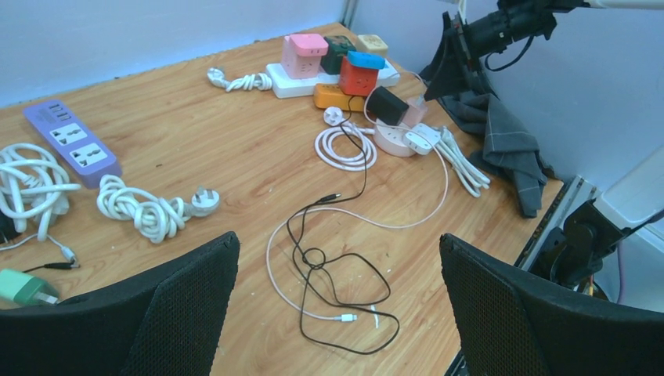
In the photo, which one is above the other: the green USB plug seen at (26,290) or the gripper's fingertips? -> The gripper's fingertips
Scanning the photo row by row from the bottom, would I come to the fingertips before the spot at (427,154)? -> Yes
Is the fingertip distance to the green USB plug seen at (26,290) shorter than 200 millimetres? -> No
